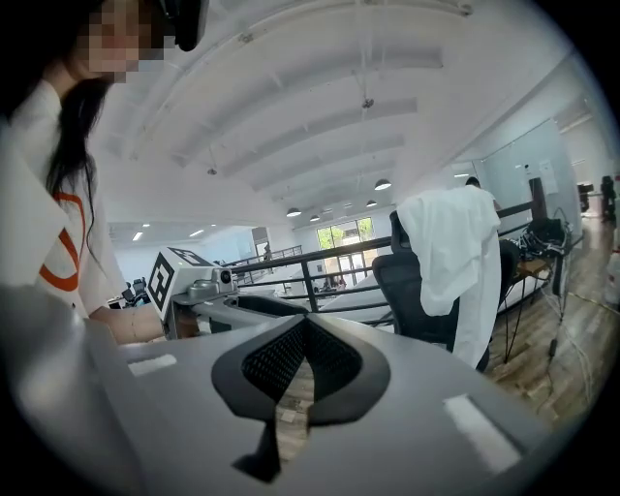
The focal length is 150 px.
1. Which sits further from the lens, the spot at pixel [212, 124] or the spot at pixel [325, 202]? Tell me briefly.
The more distant is the spot at pixel [325, 202].
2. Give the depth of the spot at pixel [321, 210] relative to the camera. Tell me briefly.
Estimated at 7.40 m.
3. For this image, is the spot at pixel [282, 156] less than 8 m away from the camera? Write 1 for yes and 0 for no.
1
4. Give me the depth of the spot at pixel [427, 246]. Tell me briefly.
It's about 0.29 m away.
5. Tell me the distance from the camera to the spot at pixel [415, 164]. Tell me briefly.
The spot at pixel [415, 164] sits about 3.68 m away.
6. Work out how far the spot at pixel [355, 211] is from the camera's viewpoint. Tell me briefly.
It's about 7.20 m away.
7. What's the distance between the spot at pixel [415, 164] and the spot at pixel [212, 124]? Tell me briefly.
I get 5.47 m.
